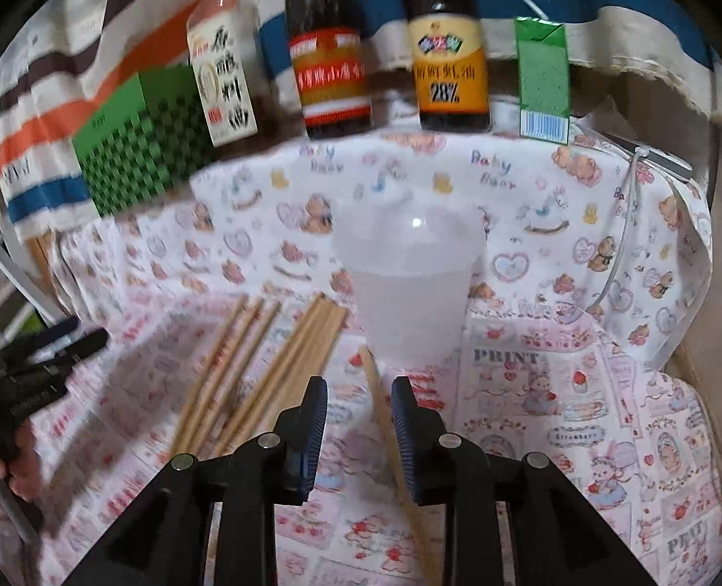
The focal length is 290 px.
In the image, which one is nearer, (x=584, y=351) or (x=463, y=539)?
(x=463, y=539)

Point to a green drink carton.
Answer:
[544,78]

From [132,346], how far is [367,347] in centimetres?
28.8

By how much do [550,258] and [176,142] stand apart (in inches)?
14.35

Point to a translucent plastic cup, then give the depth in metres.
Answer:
[408,298], 0.152 metres

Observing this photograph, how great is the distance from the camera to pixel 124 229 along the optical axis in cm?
29.9

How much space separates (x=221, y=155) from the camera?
259 mm

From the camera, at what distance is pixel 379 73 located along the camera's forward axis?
251 mm

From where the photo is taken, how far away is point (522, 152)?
173 millimetres

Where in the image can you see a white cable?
(628, 226)

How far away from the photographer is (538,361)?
19.1cm

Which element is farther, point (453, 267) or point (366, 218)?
point (366, 218)

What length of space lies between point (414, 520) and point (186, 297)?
0.362m

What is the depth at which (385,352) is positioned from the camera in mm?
206

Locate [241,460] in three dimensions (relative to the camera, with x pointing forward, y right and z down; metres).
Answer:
(0.065, -0.032, 0.045)

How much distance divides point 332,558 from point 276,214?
265 millimetres

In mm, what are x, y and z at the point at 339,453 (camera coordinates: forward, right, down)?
(160, -14, 98)

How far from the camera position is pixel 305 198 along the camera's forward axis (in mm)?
239

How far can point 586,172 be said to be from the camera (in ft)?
0.535

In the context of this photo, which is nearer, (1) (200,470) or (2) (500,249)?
(1) (200,470)
